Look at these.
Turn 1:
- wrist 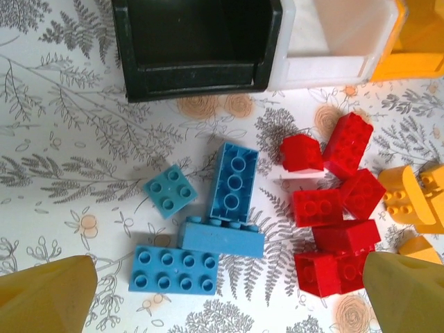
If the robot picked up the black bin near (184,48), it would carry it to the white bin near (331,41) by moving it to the right in the frame.
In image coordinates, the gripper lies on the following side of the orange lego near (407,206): left.
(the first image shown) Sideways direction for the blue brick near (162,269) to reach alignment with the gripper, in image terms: right.
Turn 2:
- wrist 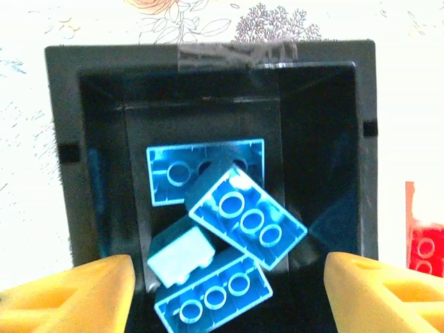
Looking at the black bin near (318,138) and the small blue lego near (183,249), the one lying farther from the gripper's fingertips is the black bin.
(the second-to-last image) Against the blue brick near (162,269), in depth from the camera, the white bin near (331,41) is farther.
